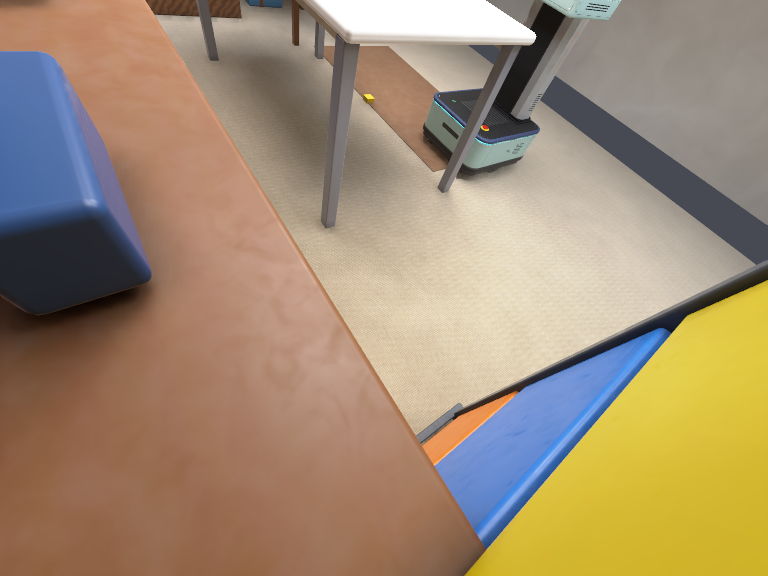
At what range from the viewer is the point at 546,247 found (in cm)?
164.3

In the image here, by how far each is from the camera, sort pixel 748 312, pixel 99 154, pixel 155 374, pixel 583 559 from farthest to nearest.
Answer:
pixel 748 312
pixel 99 154
pixel 155 374
pixel 583 559

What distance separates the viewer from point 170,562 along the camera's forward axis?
0.181m

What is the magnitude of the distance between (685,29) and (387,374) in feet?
11.838

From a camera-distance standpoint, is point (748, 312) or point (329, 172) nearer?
point (748, 312)

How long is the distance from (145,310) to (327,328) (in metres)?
0.151

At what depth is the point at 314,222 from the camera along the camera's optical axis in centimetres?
136.0

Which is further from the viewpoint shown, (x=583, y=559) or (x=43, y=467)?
(x=43, y=467)

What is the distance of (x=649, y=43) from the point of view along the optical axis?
259.9 centimetres

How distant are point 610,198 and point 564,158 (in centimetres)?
44.0

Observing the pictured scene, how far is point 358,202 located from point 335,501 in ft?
4.606

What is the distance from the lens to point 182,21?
2049 millimetres

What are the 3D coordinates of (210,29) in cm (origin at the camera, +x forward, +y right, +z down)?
(175.4, -100.0, -149.0)

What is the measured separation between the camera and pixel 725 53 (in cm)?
230.0

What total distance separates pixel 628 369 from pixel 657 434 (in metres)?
0.195

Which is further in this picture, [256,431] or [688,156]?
[688,156]

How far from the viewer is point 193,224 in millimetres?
312

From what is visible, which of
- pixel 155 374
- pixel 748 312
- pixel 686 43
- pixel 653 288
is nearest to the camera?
pixel 155 374

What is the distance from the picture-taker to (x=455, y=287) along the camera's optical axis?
1345 mm

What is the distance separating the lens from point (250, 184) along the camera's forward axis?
1.179ft

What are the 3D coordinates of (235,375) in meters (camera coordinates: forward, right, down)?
(0.244, -0.119, 0.070)

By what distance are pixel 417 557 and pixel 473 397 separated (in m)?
0.951

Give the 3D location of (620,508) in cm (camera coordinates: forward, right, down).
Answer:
(16.2, 12.6, 11.7)
